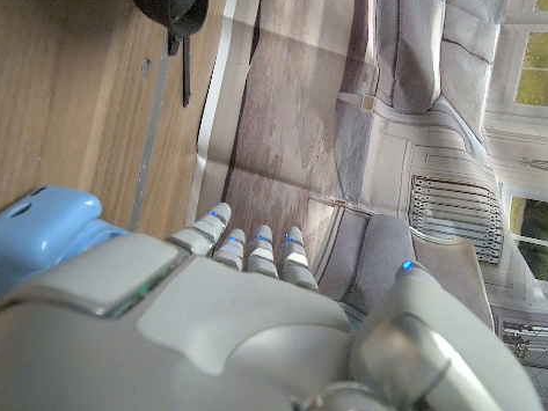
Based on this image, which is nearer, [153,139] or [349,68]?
[153,139]

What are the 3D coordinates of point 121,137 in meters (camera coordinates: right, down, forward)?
(-0.122, -0.051, 0.227)

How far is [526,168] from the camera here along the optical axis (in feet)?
1.723

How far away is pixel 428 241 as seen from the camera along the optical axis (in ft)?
1.548

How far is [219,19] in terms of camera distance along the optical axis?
44.2 cm

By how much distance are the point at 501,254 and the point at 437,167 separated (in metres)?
0.198

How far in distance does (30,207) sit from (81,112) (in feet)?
0.224

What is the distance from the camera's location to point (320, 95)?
0.478 metres

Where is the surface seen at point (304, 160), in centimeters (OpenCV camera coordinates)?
(5.8, -7.6, 47.0)

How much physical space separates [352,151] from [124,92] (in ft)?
1.228

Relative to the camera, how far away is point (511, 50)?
542mm

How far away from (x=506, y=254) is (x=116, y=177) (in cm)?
63.2

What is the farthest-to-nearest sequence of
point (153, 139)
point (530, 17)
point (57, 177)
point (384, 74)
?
point (530, 17), point (384, 74), point (153, 139), point (57, 177)

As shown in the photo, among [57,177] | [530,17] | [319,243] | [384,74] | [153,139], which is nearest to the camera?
[57,177]

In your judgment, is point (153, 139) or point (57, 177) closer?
point (57, 177)

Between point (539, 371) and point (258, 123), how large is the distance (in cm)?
72.0

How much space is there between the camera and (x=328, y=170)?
1.571 feet

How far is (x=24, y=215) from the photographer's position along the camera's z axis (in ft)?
0.444

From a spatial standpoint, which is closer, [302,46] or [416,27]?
[302,46]

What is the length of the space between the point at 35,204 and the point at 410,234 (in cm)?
50.5

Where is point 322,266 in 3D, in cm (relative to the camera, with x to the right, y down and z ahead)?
(8.4, 9.7, 42.6)

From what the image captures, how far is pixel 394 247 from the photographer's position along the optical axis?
1.479 ft

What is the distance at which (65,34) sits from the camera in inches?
6.20
